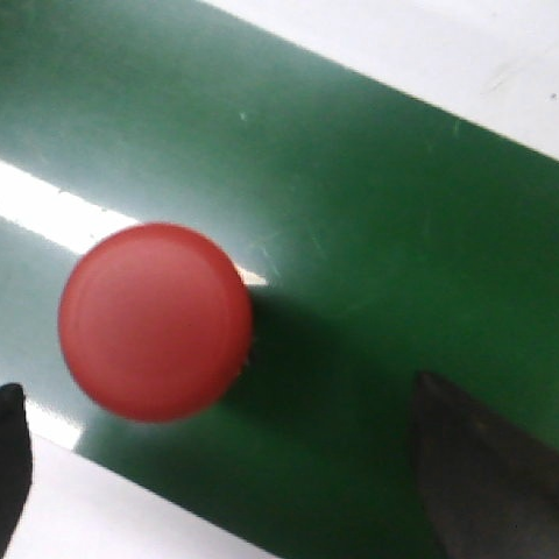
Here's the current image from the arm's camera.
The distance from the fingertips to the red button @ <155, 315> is 2.8 cm.
